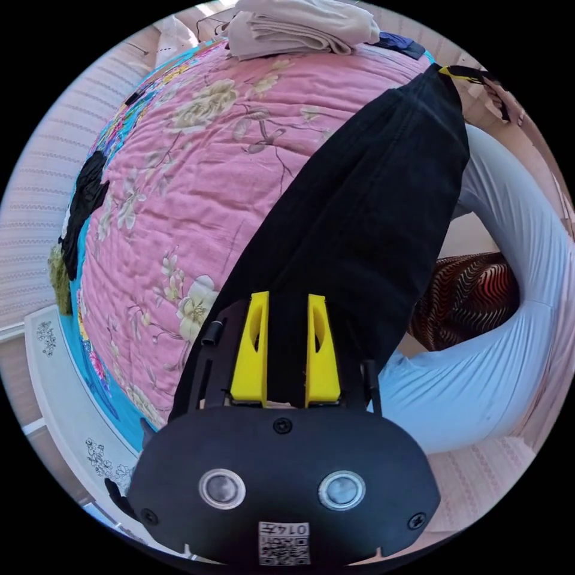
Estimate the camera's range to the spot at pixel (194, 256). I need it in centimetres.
19.7 centimetres
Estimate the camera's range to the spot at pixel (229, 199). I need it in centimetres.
18.6 centimetres
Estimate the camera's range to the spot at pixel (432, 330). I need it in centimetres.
37.9 centimetres
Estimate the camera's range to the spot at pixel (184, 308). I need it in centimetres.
20.4 centimetres
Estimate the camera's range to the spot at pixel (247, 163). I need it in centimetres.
17.8 centimetres
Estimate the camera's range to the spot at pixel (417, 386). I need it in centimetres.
19.2 centimetres
